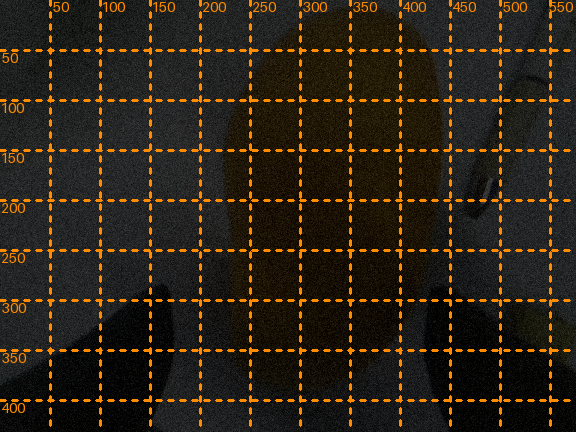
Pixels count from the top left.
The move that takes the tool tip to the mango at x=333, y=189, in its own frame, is 0.9 cm right, 3.8 cm up and 0.8 cm forward.
